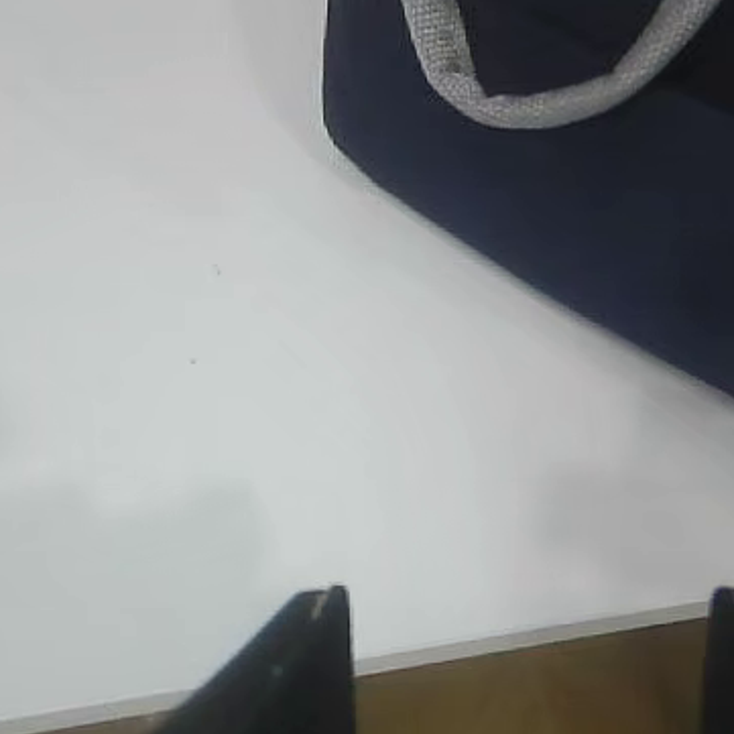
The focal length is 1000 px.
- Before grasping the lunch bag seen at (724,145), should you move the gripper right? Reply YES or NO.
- YES
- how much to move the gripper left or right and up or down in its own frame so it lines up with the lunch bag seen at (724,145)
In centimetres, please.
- right 6 centimetres / up 4 centimetres
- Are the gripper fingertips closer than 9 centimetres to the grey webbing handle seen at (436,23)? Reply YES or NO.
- NO
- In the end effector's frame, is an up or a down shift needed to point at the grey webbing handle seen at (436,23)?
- up
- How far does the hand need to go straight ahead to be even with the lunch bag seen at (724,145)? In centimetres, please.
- 19 centimetres
